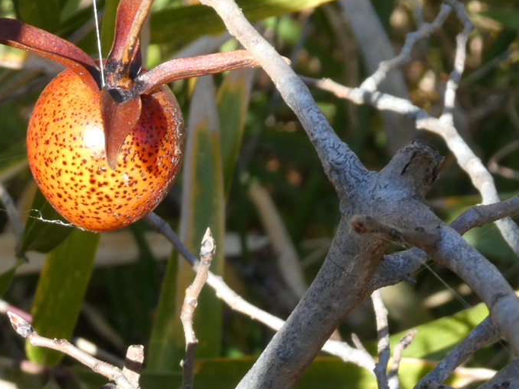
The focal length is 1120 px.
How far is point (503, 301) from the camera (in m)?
0.10
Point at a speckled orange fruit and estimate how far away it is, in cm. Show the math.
Pixel: (87, 158)
Opposite edges: (27, 131), (173, 178)
Apparent span = sqrt((173 - 27)^2 + (178 - 131)^2) = 153 px
True span ≈ 1.8 cm
Distance = focal length * true span / apparent span = 1120 * 1.8 / 153 = 13.2 cm
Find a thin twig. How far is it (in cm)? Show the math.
Pixel: (249, 307)
Opposite edges: (144, 220), (373, 371)
Apparent span = sqrt((373 - 144)^2 + (371 - 220)^2) = 274 px
True span ≈ 4.1 cm
Distance = focal length * true span / apparent span = 1120 * 4.1 / 274 = 16.8 cm
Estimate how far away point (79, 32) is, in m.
0.22
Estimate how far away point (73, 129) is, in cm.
13.2
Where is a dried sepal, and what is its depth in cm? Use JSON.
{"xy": [36, 44], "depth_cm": 13.0}
